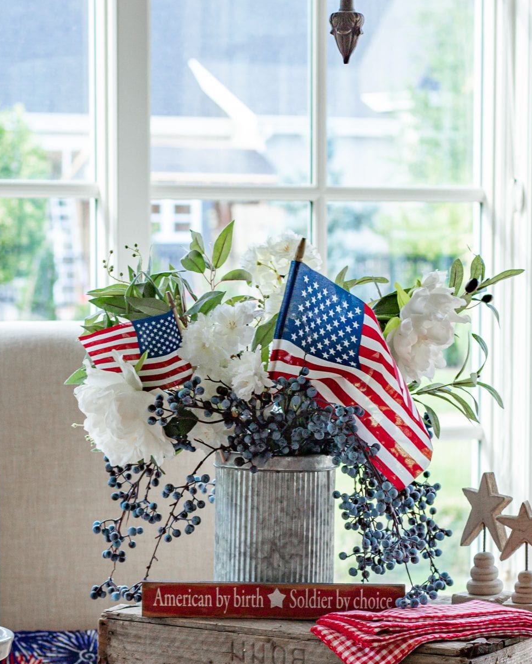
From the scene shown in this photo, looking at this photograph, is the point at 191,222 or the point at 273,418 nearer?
the point at 273,418

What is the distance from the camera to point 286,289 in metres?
1.46

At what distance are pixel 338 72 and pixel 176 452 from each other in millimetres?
1731

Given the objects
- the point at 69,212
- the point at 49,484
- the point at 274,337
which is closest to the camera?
the point at 274,337

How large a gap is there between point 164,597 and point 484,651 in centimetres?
34

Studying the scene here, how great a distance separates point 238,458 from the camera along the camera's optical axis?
5.02 ft

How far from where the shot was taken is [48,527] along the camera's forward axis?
2.46m

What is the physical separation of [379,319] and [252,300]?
14cm

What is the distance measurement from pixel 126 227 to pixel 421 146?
0.69m

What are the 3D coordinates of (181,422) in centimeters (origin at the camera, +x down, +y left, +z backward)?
(9, 9, -154)

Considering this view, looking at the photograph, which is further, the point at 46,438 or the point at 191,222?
the point at 191,222

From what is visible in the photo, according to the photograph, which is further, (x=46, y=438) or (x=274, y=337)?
(x=46, y=438)

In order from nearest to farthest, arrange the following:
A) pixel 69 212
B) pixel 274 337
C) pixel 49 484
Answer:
pixel 274 337, pixel 49 484, pixel 69 212

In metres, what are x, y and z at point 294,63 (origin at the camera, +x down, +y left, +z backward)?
(-0.54, -0.06, -3.09)

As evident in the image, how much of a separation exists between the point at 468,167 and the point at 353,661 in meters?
2.03

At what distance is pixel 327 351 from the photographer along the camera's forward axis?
147 cm

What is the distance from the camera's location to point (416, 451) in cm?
152

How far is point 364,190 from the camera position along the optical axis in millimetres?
3121

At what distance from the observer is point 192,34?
300 centimetres

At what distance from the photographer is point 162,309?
1.57 metres

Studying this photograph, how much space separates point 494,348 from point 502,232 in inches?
9.7

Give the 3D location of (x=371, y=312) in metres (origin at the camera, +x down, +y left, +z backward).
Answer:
(-0.02, -0.11, -1.53)

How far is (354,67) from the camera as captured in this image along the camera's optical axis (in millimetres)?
3140
